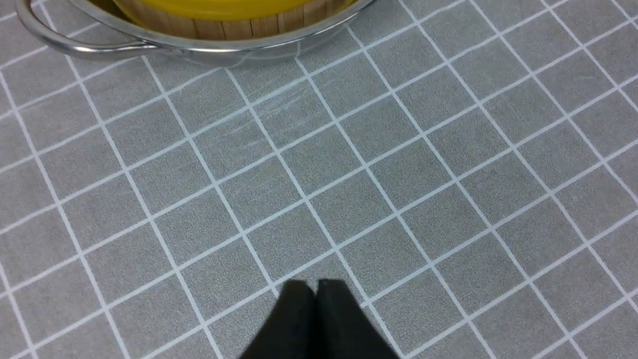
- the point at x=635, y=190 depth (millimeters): 374
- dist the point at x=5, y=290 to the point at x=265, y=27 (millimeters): 231
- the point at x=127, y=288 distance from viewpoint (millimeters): 342
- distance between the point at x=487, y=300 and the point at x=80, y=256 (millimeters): 259
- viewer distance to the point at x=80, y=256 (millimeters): 347
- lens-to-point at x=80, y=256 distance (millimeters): 348
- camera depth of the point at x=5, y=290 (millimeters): 339
